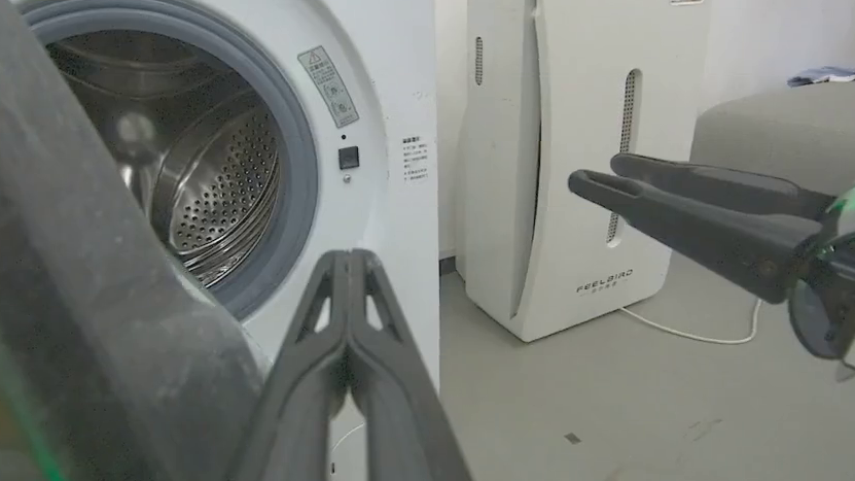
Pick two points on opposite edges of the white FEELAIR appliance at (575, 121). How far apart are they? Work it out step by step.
Actual span ≈ 41.6 cm
Edges: (465, 117), (694, 126)
Apparent span = √((694 - 465)² + (126 - 117)²) = 229 px
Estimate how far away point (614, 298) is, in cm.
101.6
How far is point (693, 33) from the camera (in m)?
0.837
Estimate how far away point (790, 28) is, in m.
1.321
